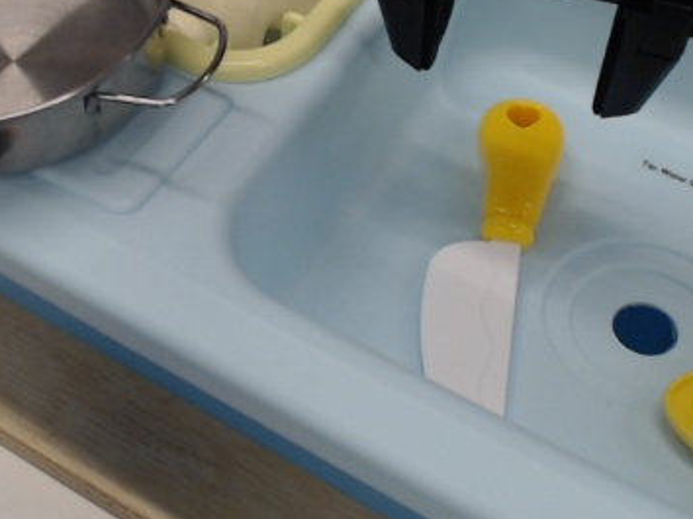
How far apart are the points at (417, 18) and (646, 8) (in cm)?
6.0
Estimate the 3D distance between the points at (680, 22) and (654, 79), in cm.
2.5
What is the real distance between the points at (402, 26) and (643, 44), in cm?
6.3
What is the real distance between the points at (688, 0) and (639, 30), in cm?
1.4
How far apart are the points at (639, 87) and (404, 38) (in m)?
0.063
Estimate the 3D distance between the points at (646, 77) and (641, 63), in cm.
0.6
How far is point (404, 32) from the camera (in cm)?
32.3
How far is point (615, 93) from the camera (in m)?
0.313
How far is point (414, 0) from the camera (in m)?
0.310
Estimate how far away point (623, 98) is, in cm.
31.4
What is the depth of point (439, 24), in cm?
33.9
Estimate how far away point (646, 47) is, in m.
0.293
